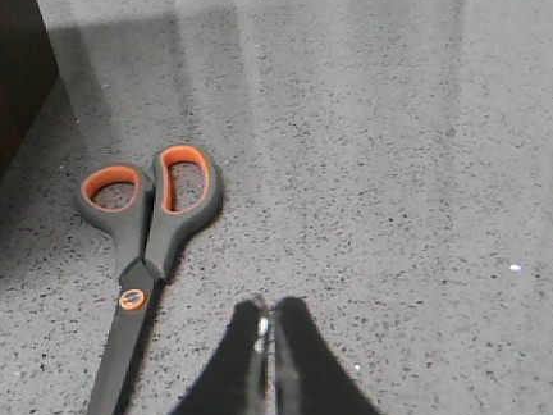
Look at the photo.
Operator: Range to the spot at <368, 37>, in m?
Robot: 0.478
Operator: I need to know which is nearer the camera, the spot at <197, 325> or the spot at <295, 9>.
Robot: spot at <197, 325>
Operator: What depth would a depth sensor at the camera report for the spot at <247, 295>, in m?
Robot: 0.277
